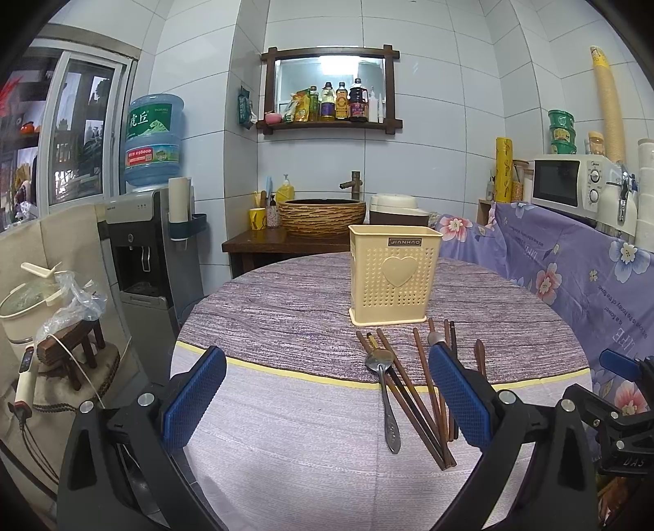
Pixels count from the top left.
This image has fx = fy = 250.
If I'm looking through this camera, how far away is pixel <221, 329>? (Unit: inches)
roughly 15.1 in

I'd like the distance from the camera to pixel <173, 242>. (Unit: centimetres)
roughly 83.3 cm

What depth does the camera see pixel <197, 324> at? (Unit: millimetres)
roughly 389 mm

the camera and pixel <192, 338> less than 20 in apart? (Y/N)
Y

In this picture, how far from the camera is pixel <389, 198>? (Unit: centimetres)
roughly 84.7 cm

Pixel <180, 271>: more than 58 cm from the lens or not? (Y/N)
Y

